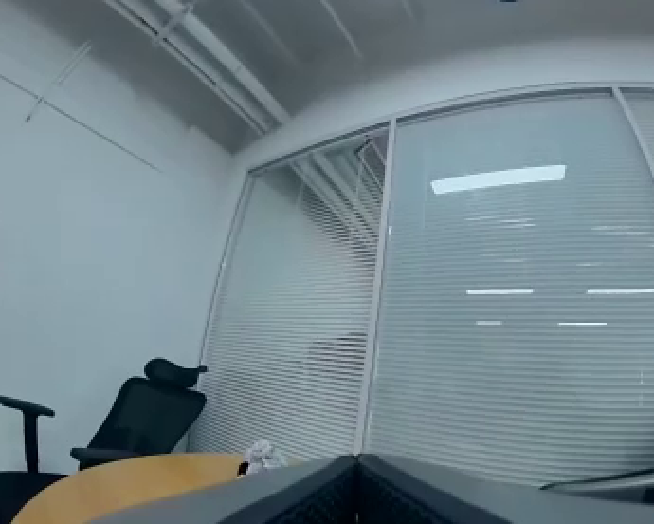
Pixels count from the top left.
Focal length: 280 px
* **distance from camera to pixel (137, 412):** 4 ft
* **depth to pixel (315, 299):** 4 ft
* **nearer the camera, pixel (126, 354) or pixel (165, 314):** pixel (126, 354)
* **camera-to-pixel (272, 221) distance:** 6 ft
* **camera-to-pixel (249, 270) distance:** 6 ft
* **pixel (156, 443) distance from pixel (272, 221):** 4 ft
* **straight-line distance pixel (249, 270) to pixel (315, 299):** 2 ft
